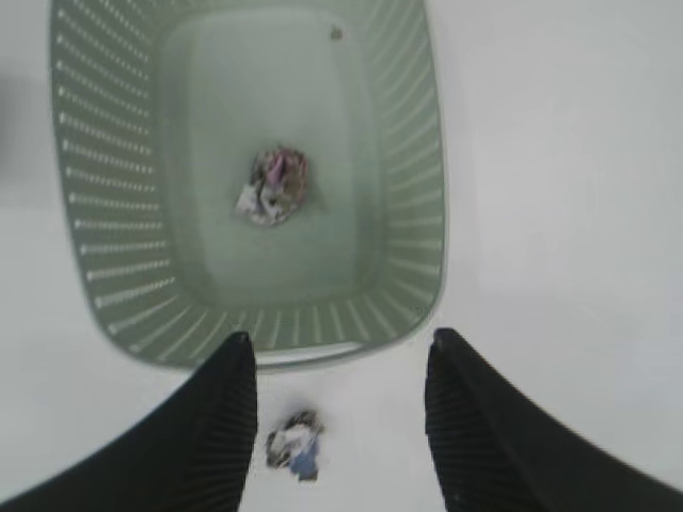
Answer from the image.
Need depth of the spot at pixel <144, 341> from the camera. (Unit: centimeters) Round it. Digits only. 22
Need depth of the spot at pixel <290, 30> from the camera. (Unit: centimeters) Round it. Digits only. 31
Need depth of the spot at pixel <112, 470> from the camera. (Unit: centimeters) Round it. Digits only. 7
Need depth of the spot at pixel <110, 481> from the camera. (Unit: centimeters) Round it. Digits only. 7
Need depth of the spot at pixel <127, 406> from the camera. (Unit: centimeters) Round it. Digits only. 30
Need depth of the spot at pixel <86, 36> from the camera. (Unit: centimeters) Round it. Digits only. 23
